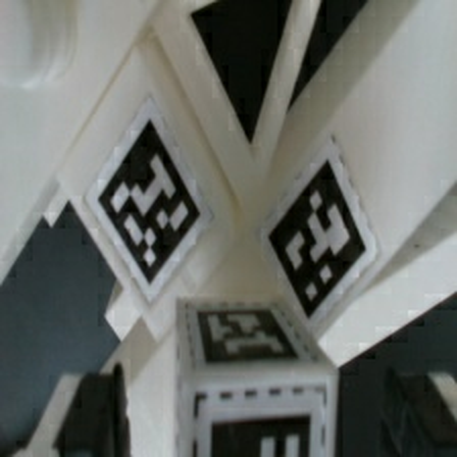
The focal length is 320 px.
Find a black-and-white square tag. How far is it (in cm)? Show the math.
Pixel: (149, 207)
Edge pixels: (103, 224), (191, 177)
Size in pixels = sqrt((191 - 103)^2 + (224 - 177)^2) = 100 px
Actual size ≈ 2.6 cm
Depth = focal length * actual size / size in pixels = 320 * 2.6 / 100 = 8.3 cm
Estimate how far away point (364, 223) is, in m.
0.09
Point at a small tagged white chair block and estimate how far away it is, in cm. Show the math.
Pixel: (251, 382)
Edge pixels: (178, 377), (337, 377)
Size in pixels = 337 - 178 = 159 px
Actual size ≈ 3.1 cm
Depth = focal length * actual size / size in pixels = 320 * 3.1 / 159 = 6.2 cm
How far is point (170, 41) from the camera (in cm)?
8.6
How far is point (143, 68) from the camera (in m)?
0.08
